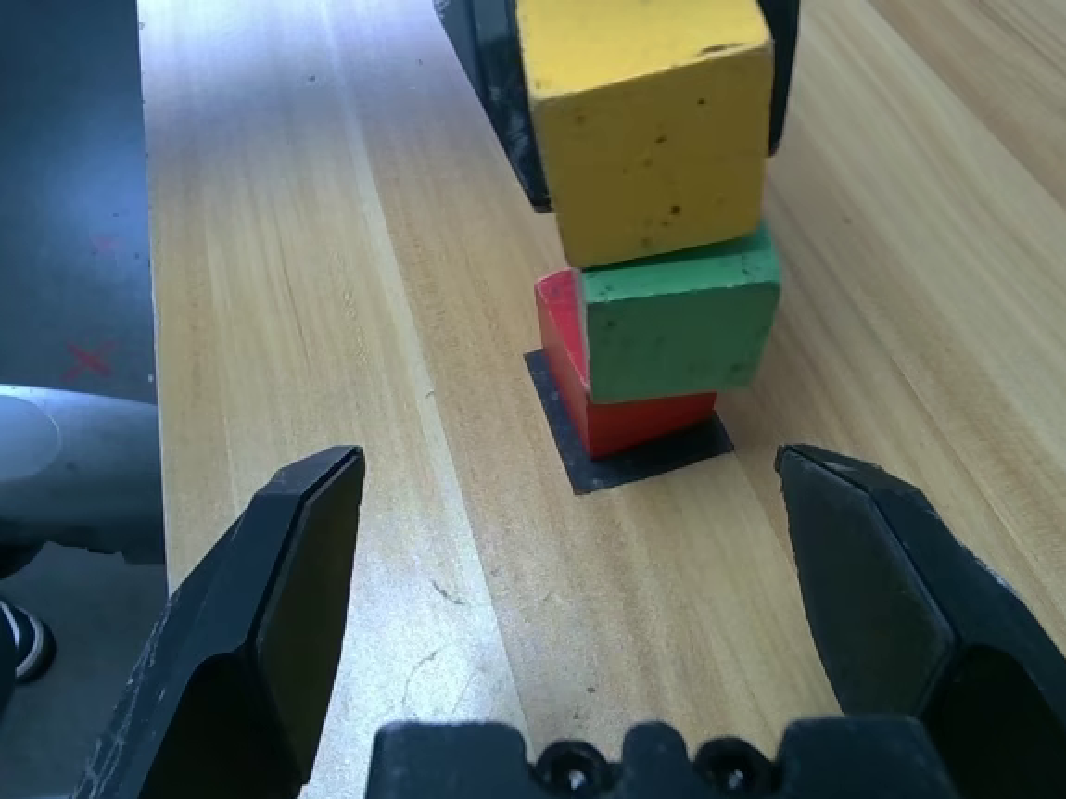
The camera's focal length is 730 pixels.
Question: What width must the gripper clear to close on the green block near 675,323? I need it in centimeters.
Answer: 3.8

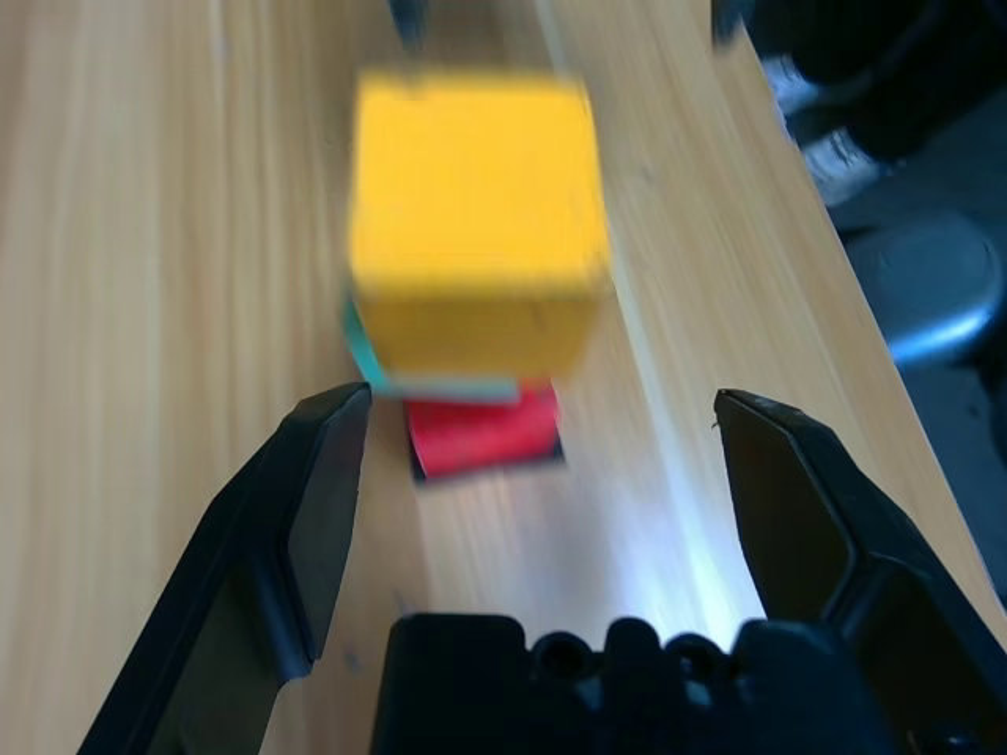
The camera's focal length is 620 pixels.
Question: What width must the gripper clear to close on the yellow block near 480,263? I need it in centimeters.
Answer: 3.8

